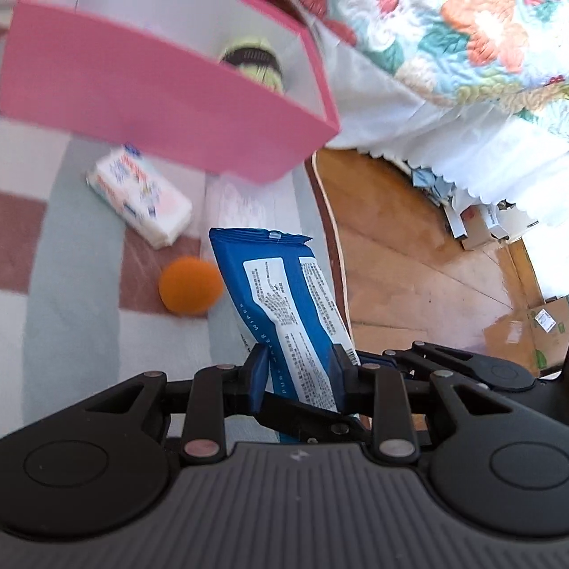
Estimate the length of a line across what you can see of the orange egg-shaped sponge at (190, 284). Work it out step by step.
Actual size ≈ 3.9 cm
Edge pixels: (190, 256), (190, 315)
Apparent size = 315 - 256 = 59 px
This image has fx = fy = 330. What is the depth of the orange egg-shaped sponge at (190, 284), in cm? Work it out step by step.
Depth = focal length · actual size / apparent size = 330 · 3.9 / 59 = 21.8 cm
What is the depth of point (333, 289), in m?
0.361
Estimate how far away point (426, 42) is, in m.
0.353
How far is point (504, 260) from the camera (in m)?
1.522
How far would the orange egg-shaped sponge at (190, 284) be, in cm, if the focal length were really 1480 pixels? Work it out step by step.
Depth = focal length · actual size / apparent size = 1480 · 3.9 / 59 = 97.8 cm
